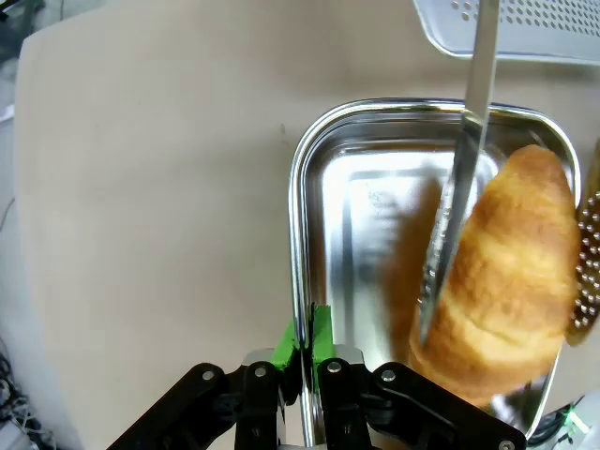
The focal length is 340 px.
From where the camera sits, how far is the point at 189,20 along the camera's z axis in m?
0.29

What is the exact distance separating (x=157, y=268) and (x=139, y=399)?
0.553 ft

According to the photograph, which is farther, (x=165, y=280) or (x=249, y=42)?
(x=165, y=280)

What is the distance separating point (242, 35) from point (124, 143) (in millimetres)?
157

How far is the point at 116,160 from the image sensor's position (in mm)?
300

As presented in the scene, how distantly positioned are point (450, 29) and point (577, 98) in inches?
8.31

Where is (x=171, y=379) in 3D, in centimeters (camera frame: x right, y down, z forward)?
(-14.3, 16.4, 33.4)

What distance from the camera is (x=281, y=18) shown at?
0.29 m

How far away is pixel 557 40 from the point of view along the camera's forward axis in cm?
30.9

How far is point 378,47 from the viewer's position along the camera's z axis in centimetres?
30.2

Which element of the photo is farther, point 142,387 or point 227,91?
point 142,387

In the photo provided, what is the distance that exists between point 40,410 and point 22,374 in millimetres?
234

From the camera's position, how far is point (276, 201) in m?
0.32

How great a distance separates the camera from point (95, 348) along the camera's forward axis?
324 millimetres

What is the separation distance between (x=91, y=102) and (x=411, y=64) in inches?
13.03

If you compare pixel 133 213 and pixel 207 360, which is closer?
pixel 133 213

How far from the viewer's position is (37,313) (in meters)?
0.31

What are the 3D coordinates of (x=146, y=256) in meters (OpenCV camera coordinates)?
(-0.152, 0.026, 0.314)

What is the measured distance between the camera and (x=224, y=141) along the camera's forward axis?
0.30 metres

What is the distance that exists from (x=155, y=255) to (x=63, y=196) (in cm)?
12.5

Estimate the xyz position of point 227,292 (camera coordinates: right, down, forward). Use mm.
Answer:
(-71, 61, 325)
